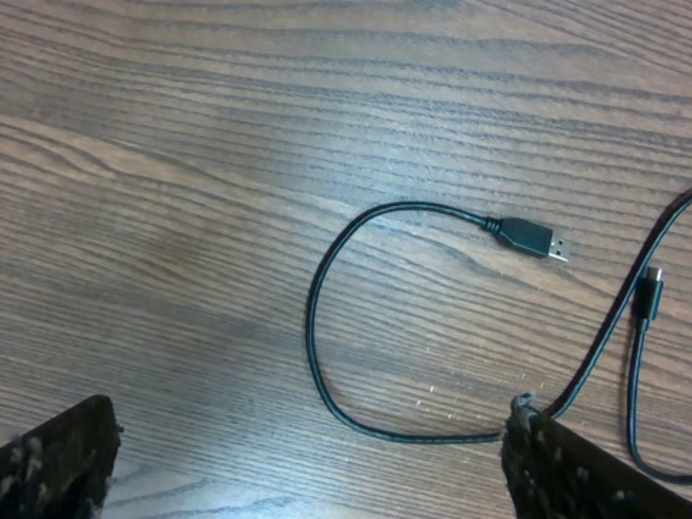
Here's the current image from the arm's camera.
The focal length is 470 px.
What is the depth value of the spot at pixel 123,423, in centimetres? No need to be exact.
24 centimetres
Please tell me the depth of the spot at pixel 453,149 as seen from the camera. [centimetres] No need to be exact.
25 centimetres
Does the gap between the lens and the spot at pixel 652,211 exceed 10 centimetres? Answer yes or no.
Yes
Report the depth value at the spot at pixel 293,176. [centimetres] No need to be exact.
24 centimetres
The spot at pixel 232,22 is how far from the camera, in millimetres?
231 millimetres
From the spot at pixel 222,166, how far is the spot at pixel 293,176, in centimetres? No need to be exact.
4 centimetres
